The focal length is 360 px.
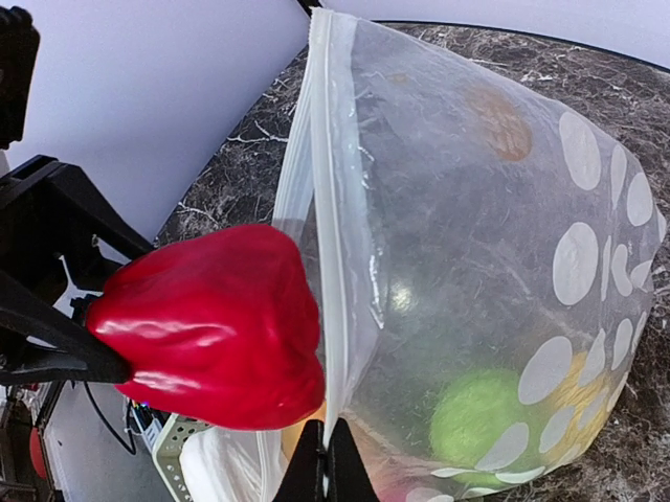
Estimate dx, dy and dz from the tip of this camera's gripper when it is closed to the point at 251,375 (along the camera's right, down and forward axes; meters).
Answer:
(-0.023, -0.014, 0.011)

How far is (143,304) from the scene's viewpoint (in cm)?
10.3

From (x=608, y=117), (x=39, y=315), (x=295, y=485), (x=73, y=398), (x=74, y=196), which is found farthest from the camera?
(x=73, y=398)

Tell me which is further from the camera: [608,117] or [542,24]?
[542,24]

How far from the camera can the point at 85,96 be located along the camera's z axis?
0.503 metres

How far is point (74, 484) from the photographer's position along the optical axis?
511mm

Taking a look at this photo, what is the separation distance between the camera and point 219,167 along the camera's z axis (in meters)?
0.643

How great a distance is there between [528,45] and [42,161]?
0.566 m

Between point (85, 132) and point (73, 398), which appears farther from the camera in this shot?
point (73, 398)

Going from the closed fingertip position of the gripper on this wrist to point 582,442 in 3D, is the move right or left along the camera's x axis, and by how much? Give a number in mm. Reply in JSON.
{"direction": "right", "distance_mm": 204}

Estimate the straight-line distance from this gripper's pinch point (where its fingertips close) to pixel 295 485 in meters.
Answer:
0.032

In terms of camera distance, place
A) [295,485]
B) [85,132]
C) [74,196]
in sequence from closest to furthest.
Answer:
1. [295,485]
2. [74,196]
3. [85,132]

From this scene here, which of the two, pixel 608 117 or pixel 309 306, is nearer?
pixel 309 306

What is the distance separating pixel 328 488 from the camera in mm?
68

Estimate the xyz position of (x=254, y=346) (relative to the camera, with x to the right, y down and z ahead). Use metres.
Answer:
(-0.021, 0.028, 0.103)

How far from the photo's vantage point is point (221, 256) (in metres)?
0.115

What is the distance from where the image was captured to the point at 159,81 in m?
0.585

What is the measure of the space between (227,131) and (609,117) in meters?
0.690

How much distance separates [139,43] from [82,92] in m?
0.140

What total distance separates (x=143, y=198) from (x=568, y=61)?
0.771 metres

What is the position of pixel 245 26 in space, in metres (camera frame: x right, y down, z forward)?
(-0.169, -0.478, 0.645)

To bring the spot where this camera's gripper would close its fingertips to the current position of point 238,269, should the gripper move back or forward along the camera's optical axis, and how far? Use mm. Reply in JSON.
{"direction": "forward", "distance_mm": 18}

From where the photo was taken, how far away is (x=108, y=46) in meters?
0.490

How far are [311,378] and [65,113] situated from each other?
661 mm

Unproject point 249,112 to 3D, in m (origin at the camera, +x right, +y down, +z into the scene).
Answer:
(-0.154, -0.284, 0.682)

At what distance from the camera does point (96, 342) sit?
0.335 ft

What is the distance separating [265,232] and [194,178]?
660 millimetres
